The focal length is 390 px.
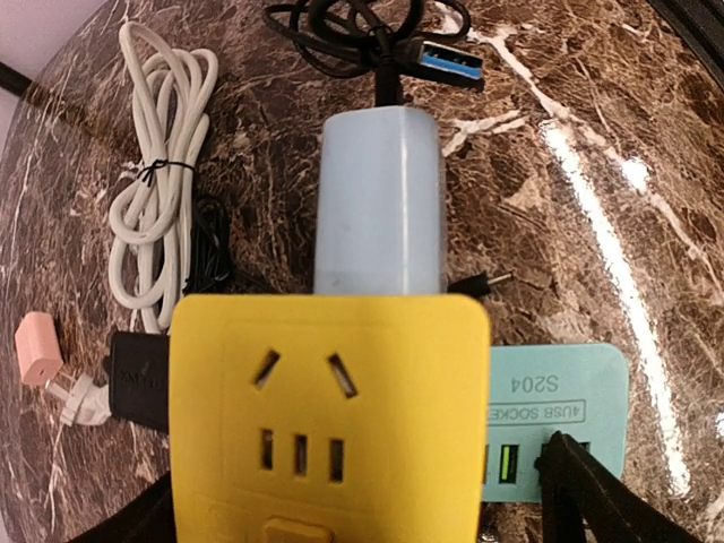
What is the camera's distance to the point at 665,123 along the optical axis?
12.3 cm

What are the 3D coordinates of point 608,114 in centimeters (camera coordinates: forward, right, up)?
(13.4, 11.1, 6.9)

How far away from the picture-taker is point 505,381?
0.102 meters

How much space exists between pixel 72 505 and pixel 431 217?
1.070 ft

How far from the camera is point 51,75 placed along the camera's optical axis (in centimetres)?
39.5

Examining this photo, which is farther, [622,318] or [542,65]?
[542,65]

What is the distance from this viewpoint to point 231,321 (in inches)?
2.58

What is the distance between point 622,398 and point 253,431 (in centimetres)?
10.0

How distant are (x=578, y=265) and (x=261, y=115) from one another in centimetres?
17.5

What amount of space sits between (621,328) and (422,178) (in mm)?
104

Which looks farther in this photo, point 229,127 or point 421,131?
point 229,127

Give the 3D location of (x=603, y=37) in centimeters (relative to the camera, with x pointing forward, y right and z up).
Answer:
(13.9, 12.4, 11.6)

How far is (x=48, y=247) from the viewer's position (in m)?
0.272

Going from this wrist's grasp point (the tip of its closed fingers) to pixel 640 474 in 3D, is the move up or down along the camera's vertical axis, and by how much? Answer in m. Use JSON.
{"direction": "down", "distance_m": 0.022}

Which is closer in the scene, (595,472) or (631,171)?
(595,472)

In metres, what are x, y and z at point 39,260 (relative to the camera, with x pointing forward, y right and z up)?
(0.276, -0.288, 0.011)

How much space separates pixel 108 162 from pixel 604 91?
1.078ft

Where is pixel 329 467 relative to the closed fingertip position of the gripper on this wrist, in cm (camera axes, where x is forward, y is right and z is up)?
(-3.6, -0.6, 2.3)

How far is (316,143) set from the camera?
18.3cm

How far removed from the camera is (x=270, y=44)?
8.42 inches

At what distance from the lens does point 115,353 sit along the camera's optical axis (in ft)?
0.312

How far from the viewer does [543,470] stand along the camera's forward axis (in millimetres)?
85

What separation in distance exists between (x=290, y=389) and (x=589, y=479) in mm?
67

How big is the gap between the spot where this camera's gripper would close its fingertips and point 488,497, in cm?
4.0

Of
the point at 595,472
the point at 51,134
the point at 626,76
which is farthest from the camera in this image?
the point at 51,134

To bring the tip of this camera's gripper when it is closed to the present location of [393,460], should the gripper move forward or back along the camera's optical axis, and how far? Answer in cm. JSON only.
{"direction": "back", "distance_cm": 3.8}

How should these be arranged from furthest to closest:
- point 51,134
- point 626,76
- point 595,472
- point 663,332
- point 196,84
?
point 51,134 → point 196,84 → point 626,76 → point 663,332 → point 595,472
